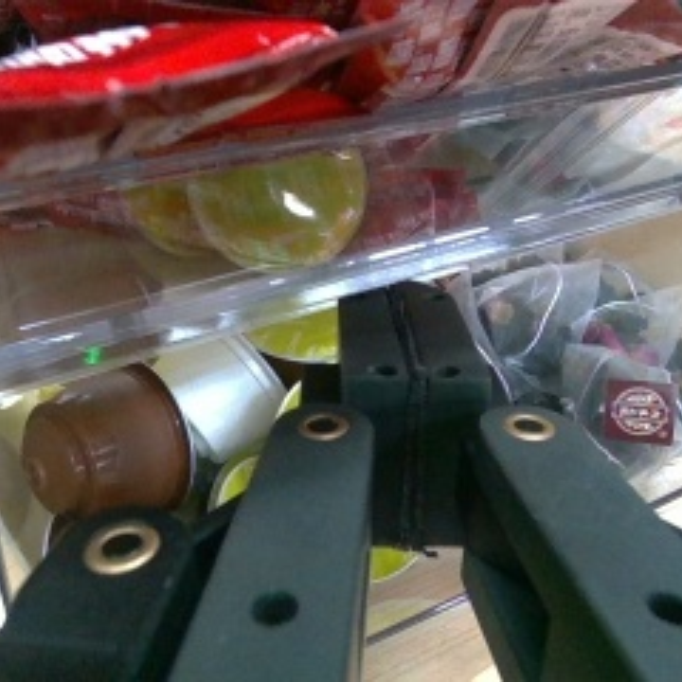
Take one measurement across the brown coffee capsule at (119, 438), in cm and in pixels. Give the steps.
Actual size ≈ 4.5 cm
Edges: (22, 448), (189, 432)
Apparent size = √((189 - 22)² + (448 - 432)²) = 168 px
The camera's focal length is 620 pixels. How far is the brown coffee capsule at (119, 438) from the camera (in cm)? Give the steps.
Depth = focal length · actual size / apparent size = 620 · 4.5 / 168 = 16.6 cm
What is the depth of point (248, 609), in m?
0.051
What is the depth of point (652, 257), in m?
0.248
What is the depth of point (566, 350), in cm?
22.3
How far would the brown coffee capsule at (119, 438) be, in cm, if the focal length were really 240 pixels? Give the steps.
Depth = focal length · actual size / apparent size = 240 · 4.5 / 168 = 6.4 cm
